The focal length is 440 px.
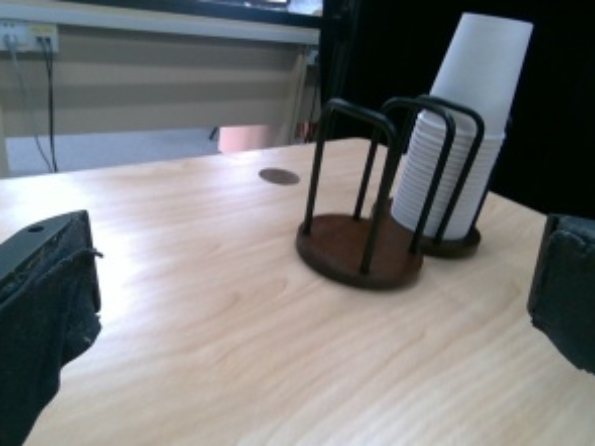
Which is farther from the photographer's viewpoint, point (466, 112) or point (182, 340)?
point (466, 112)

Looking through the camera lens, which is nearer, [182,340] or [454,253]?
[182,340]

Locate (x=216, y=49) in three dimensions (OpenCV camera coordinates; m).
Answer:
(-0.303, -0.649, 1.606)

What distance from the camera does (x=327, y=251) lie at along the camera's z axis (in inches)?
13.98

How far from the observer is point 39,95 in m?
1.289

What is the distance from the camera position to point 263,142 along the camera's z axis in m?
2.130

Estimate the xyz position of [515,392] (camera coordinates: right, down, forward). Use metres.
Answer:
(0.130, 0.102, 0.272)

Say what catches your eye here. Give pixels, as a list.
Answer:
- rack (364, 243)

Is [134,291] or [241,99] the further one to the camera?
[241,99]

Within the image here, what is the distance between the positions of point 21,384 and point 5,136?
1526 mm

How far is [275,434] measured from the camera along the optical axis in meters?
0.214

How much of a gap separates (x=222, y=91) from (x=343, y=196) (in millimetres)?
1355

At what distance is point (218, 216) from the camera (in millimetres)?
402

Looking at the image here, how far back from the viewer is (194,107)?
1662mm

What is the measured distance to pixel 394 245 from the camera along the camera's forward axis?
386mm

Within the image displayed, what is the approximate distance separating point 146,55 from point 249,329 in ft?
4.678

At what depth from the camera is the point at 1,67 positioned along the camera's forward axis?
46.97 inches

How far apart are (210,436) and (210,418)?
0.033 ft
